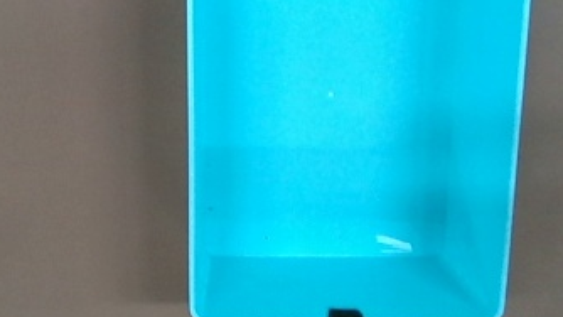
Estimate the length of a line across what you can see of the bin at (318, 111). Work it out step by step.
Physical span: about 25.7 cm
Opposite edges: (189, 111), (521, 111)
Span in pixels = 521 - 189 = 332 px
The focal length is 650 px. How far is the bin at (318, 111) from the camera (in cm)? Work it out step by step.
Depth = focal length * physical span / span in pixels = 650 * 25.7 / 332 = 50.3 cm
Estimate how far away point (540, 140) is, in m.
0.563
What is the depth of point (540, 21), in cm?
54.7
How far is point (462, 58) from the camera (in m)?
0.534
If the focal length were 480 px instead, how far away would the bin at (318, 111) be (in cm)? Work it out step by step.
Depth = focal length * physical span / span in pixels = 480 * 25.7 / 332 = 37.2 cm
